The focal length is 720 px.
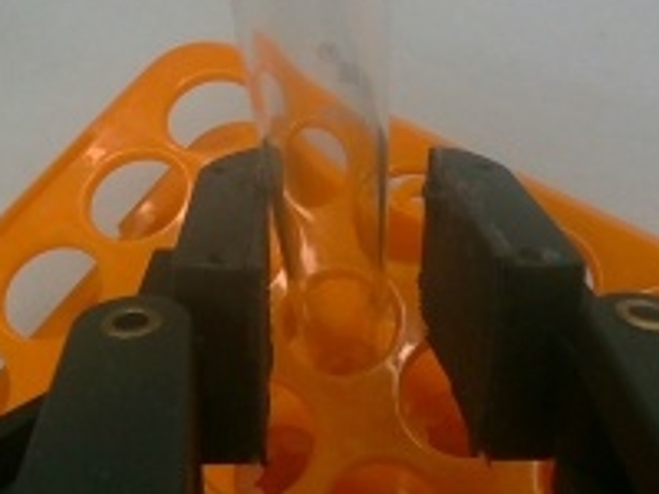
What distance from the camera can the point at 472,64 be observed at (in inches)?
7.84

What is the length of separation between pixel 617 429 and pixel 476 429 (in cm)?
2.1

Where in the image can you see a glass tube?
(308, 70)

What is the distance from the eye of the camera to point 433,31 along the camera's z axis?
20.6 cm

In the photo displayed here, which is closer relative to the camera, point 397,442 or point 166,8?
point 397,442

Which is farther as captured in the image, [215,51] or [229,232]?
[215,51]

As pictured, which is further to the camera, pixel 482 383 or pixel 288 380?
pixel 288 380

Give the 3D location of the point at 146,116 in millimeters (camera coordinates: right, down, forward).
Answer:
(-36, -25, 137)

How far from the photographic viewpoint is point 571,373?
77mm

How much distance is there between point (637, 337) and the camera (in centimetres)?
7.1

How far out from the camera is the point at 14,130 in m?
0.202

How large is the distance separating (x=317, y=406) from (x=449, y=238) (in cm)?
3.7

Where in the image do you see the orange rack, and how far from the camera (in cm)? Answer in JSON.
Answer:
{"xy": [93, 251], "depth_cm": 12.4}

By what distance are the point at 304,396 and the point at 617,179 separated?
0.108 m

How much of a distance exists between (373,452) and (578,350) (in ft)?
0.132

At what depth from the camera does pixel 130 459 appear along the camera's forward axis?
2.20 inches

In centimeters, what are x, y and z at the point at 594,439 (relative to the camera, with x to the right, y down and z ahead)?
(2.6, 1.9, 7.2)

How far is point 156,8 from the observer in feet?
0.724

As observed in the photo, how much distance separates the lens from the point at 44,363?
0.115 metres
